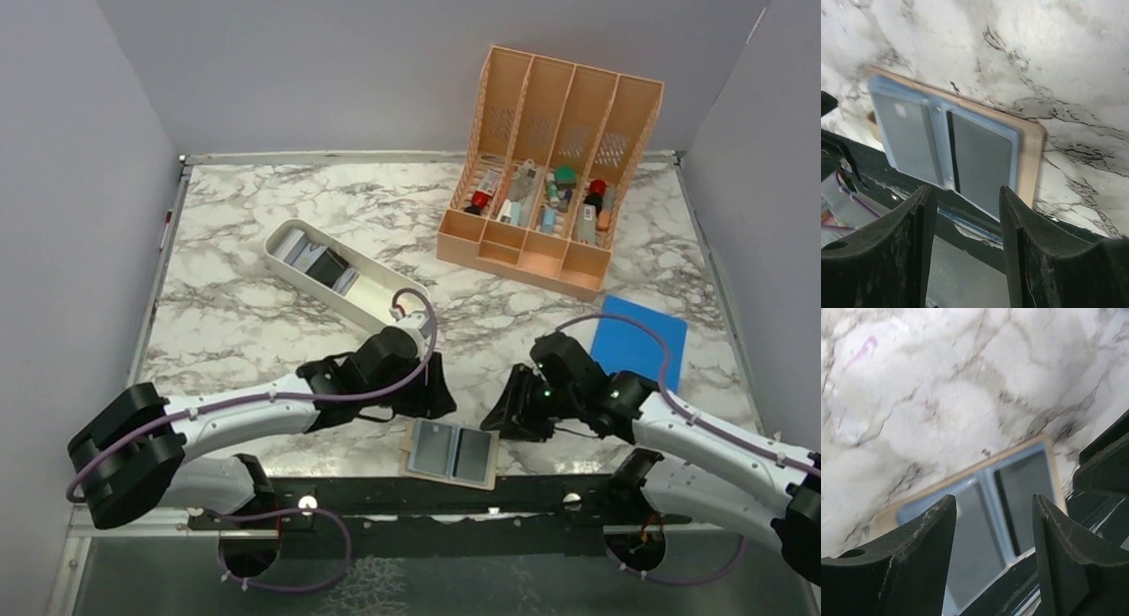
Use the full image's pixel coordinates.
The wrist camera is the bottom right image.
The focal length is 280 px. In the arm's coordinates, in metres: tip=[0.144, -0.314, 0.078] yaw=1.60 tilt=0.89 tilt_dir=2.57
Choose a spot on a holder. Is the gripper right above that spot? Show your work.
Holder: pixel (991, 493)
Going straight down, the gripper lands at: (945, 478)
Gap right in the picture ~ 0.038 m
Gap up in the picture ~ -0.017 m
Picture right, in the arm's axes = (cos(yaw), sin(yaw)) = (cos(1.60), sin(1.60)) = (-0.029, 1.000)
Picture up, in the arm's axes = (-sin(yaw), cos(yaw)) = (-1.000, -0.029)
Move = gap right * picture right + gap up * picture up = 0.038 * (-0.029, 1.000) + (-0.017) * (-1.000, -0.029) = (0.016, 0.038) m
Goal = tip + move = (0.144, -0.314) + (0.016, 0.038) = (0.160, -0.276) m
Distance to move = sqrt(0.016**2 + 0.038**2) = 0.041 m
Lined up (within 0.02 m)? 0.041 >= 0.02, so no
